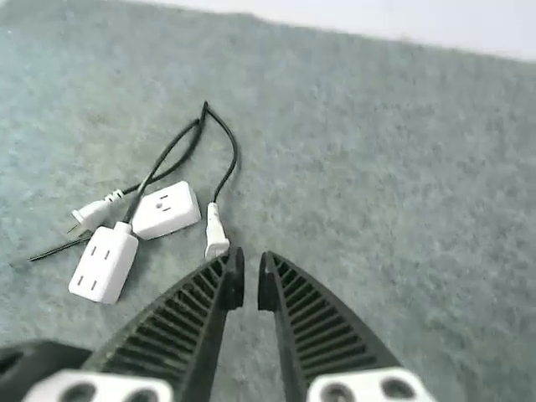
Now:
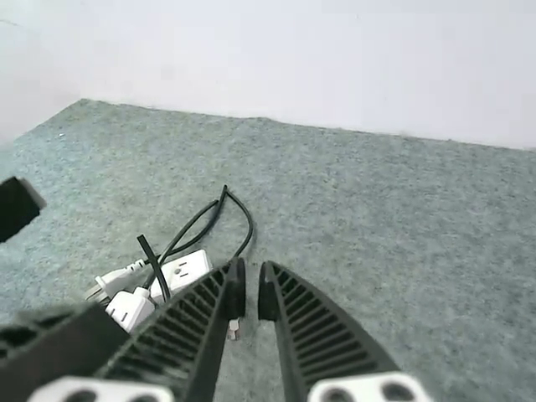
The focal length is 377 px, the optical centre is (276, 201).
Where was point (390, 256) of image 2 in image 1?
[381, 186]
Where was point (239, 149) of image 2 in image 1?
[219, 54]
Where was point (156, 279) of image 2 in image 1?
[137, 213]
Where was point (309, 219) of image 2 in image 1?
[297, 142]
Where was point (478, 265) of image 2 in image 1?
[470, 196]
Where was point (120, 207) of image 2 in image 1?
[88, 126]
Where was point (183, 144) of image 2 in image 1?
[153, 46]
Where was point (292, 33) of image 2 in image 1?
out of view
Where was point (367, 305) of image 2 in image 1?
[355, 239]
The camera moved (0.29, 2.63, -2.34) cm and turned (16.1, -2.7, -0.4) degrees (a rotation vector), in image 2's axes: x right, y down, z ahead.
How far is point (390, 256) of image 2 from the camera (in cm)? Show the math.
In image 1: (381, 186)
Lens distortion: small
Corrected for the turn = (381, 186) rotated by (-16.1, 2.7, 0.4) degrees = (404, 295)
Shift in y = 295 − 256 = 39 px
Pixels from centre = 295 − 201 = 94 px
Depth = (focal length × move down − pixels from centre × move ahead) ÷ shift = (377 × 2.63 − 94 × (-2.34)) ÷ 39 = (991.51 − (-219.96)) ÷ 39 = 1211.47 ÷ 39 = 31.1 cm
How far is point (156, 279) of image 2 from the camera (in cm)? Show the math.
In image 1: (137, 213)
Lens distortion: small
Corrected for the turn = (137, 213) rotated by (-16.1, 2.7, 0.4) degrees = (150, 321)
Shift in y = 321 − 279 = 42 px
Pixels from centre = 321 − 201 = 120 px
Depth = (focal length × move down − pixels from centre × move ahead) ÷ shift = (377 × 2.63 − 120 × (-2.34)) ÷ 42 = (991.51 − (-280.8)) ÷ 42 = 1272.31 ÷ 42 = 30.3 cm
